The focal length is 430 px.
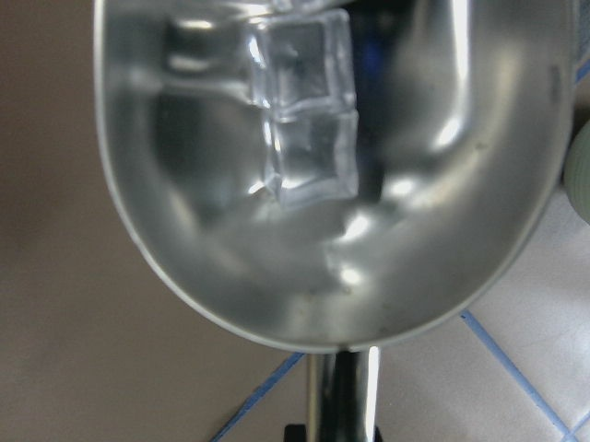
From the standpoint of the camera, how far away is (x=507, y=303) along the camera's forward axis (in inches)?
17.22

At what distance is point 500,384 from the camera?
0.472 meters

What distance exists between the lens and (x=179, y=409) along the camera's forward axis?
35.2 cm

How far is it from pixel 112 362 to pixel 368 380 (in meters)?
0.269

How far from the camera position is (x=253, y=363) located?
362 mm

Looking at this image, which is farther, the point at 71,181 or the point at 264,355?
the point at 264,355

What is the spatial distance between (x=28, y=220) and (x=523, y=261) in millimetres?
430

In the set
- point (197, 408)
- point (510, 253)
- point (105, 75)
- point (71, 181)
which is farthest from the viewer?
point (197, 408)

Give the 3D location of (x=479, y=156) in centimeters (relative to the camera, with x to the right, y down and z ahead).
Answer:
(8.0, -2.8, 18.6)

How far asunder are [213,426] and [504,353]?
0.312 meters

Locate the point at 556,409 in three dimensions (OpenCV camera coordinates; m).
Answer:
(0.319, 0.233, 0.521)

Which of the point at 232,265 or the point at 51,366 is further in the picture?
the point at 51,366

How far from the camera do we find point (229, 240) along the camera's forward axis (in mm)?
176

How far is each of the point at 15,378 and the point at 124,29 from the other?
0.883 ft

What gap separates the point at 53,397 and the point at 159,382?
0.075 m

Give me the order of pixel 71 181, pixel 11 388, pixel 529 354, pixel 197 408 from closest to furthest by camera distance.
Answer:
1. pixel 71 181
2. pixel 11 388
3. pixel 197 408
4. pixel 529 354

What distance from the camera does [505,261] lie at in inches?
7.21

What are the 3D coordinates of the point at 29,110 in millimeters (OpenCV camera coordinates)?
(-160, -66, 255)

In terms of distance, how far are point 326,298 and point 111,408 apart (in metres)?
0.266

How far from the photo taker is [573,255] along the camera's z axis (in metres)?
0.447

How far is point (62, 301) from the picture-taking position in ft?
0.972

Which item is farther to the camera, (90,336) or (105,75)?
(90,336)

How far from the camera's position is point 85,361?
31.5cm
